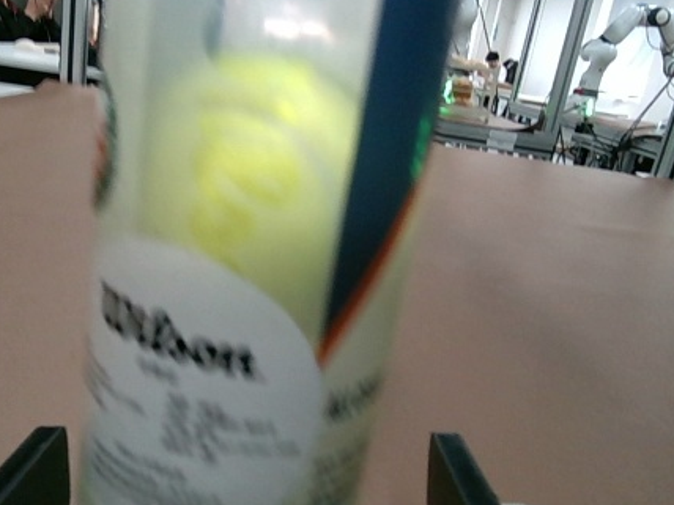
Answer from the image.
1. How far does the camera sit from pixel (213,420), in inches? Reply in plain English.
Pixel (213,420) appears at a camera distance of 4.7in.
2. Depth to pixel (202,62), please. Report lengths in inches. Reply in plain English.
Pixel (202,62) has a depth from the camera of 3.9in.
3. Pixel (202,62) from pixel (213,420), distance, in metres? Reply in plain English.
The actual distance between pixel (202,62) and pixel (213,420) is close to 0.068m.
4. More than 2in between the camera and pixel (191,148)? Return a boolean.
true
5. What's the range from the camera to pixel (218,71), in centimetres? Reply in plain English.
From the lens, pixel (218,71) is about 10.0cm away.
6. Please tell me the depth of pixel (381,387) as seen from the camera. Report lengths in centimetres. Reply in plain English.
From where the picture was taken, pixel (381,387) is about 28.8cm away.
